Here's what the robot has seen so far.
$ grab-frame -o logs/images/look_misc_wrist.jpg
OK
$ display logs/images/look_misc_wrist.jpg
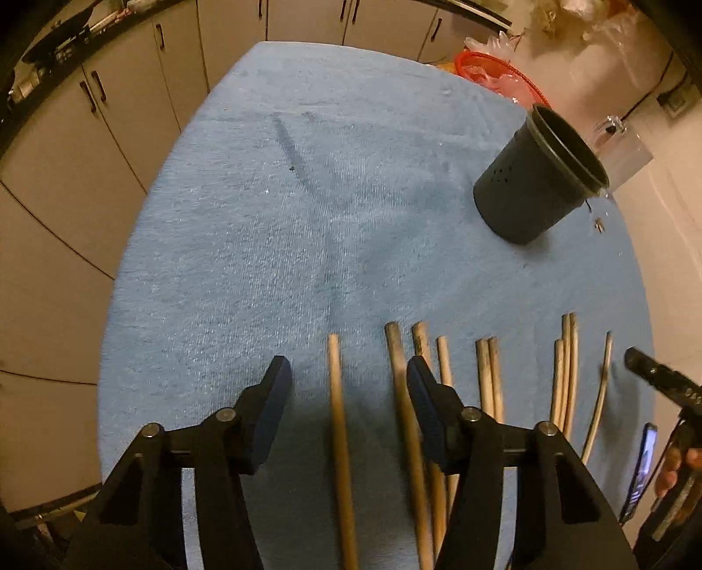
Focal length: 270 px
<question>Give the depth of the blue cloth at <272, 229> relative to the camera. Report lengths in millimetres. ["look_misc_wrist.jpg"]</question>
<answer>The depth of the blue cloth at <272, 229> is 161 mm.</answer>
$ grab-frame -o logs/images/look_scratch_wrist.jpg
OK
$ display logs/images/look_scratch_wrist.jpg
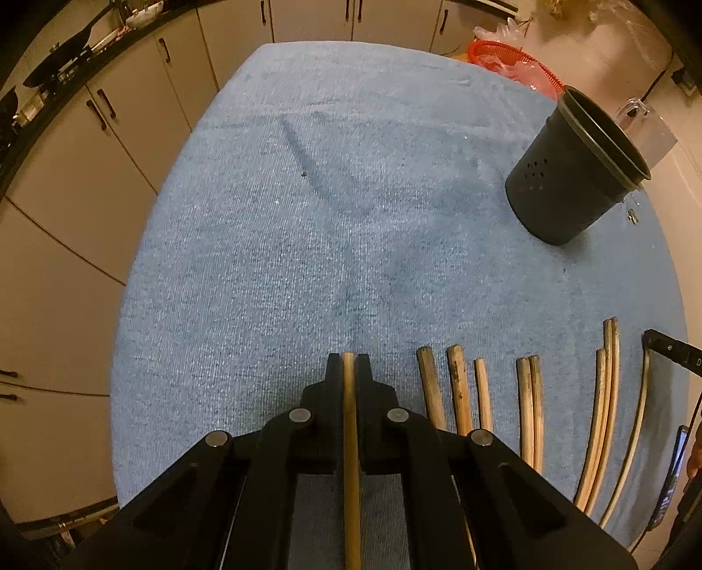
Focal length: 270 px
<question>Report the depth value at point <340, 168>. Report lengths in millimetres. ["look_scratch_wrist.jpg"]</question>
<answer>In camera coordinates, point <340, 168> has a depth of 166 mm.</answer>
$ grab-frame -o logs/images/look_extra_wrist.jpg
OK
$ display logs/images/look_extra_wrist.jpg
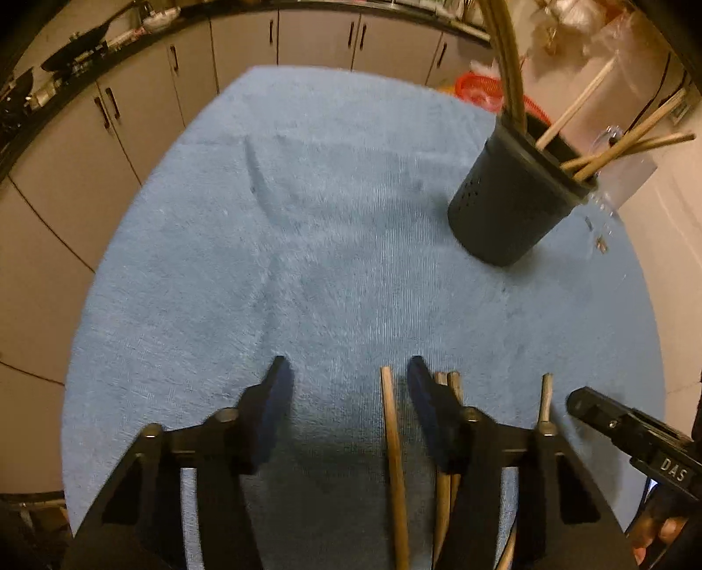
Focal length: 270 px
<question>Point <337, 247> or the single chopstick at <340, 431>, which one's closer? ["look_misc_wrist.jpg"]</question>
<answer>Between the single chopstick at <340, 431> and point <337, 247>, the one more in the foreground is the single chopstick at <340, 431>.</answer>
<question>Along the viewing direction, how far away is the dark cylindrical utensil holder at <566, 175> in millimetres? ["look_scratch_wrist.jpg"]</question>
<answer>The distance from the camera to the dark cylindrical utensil holder at <566, 175> comes out to 111 mm.</answer>
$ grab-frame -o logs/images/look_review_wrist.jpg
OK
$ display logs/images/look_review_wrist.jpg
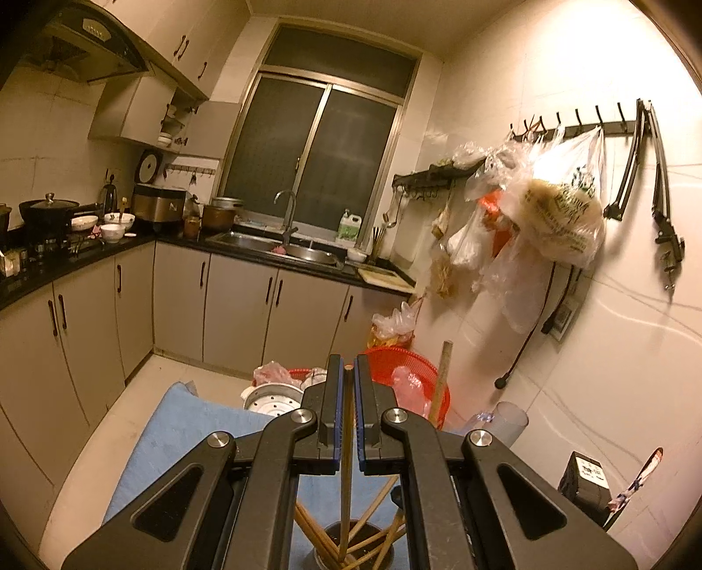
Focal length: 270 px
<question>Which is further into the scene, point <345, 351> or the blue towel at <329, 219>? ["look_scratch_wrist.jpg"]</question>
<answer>Comparing how far point <345, 351> and the blue towel at <329, 219> are from the camera, the farther is the blue towel at <329, 219>.</answer>
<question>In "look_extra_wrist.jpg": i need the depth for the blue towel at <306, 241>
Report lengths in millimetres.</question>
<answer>Along the camera's viewing axis, the blue towel at <306, 241> is 170 mm out.</answer>
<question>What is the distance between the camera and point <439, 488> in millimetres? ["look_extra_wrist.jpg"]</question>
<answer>Seen from the camera, point <439, 488> lies at a depth of 115 mm.</answer>
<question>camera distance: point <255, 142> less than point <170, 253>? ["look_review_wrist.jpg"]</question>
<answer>No.</answer>
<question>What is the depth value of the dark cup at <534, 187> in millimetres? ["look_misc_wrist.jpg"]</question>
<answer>The range from the camera to the dark cup at <534, 187> is 144 mm.</answer>
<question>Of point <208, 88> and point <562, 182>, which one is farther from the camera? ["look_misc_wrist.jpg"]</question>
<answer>When point <562, 182> and point <208, 88> are compared by camera distance, the farther is point <208, 88>.</answer>
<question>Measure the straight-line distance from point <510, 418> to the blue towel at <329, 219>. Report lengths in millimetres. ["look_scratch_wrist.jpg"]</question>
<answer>A string stretched from point <510, 418> to the blue towel at <329, 219> would measure 158 mm.</answer>
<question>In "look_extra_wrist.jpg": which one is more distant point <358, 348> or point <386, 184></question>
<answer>Ranking point <358, 348> and point <386, 184> by depth, the farther comes out as point <386, 184>.</answer>
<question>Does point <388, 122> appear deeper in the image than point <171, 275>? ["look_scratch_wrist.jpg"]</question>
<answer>Yes.</answer>
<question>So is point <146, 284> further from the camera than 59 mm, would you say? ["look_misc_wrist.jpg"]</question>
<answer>Yes.</answer>
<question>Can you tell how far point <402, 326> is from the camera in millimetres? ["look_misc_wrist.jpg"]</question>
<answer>As far as I can tell, point <402, 326> is 157 mm from the camera.</answer>
